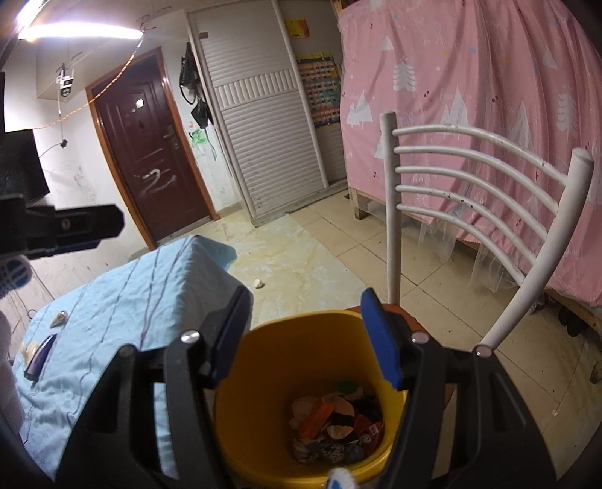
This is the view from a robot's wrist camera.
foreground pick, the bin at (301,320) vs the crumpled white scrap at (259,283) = bin
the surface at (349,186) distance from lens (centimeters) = 157
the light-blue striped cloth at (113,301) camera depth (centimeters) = 23
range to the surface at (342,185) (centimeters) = 220
